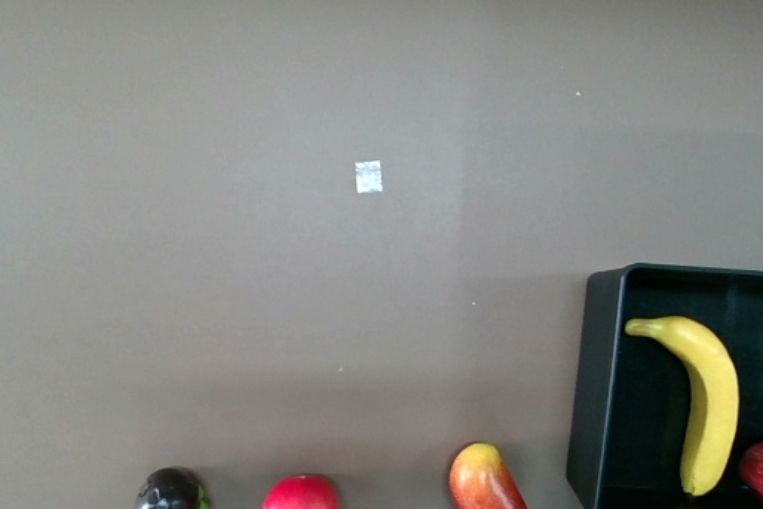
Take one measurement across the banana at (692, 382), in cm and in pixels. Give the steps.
Physical span ≈ 15.9 cm
Edges: (668, 316), (724, 468)
Span in the image = √((724 - 668)² + (468 - 316)²) = 162 px
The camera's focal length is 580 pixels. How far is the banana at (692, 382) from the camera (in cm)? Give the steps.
Distance = focal length × physical span / span in the image = 580 × 15.9 / 162 = 56.9 cm
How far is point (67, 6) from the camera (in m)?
0.53
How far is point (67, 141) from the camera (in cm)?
54.5
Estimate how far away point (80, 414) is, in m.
0.58
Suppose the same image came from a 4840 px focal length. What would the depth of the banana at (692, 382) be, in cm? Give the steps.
Distance = focal length × physical span / span in the image = 4840 × 15.9 / 162 = 475.0 cm
